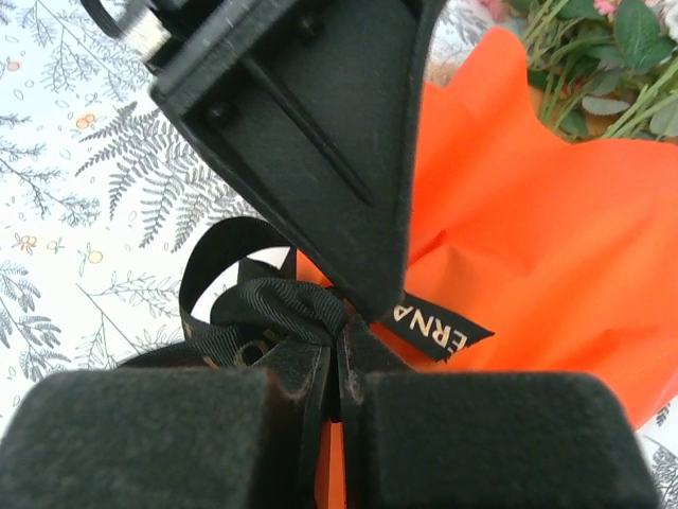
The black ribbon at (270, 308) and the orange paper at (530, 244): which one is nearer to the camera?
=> The black ribbon.
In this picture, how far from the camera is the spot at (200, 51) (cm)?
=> About 9 centimetres.
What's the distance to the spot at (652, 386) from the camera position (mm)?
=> About 183 millimetres.
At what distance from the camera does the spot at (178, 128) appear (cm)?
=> About 10 centimetres.
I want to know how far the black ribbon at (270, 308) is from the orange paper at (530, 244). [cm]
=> About 15 centimetres.
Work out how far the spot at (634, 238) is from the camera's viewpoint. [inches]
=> About 8 inches.
